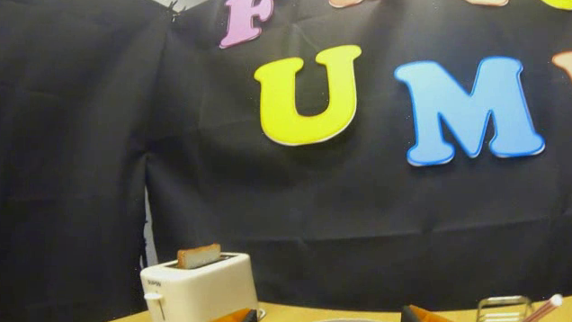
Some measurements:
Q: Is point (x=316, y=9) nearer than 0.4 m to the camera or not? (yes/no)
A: No
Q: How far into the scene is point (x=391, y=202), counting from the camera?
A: 0.603 m
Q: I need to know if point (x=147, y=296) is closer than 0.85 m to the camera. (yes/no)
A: Yes
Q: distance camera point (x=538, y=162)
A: 0.459 m
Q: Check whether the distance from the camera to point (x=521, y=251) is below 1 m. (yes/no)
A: Yes
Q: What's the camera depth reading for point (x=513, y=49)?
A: 0.521 m
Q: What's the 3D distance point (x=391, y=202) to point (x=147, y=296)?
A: 0.532 m
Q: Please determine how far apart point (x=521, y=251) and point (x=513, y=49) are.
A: 0.559 m
